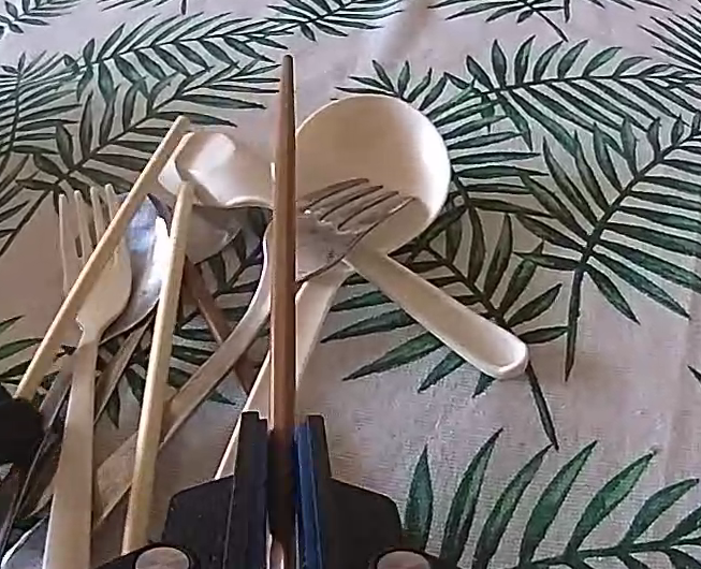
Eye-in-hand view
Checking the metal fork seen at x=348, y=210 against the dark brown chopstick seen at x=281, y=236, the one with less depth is the dark brown chopstick.
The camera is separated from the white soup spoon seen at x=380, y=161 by 22 centimetres.
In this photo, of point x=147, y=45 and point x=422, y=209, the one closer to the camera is point x=422, y=209.
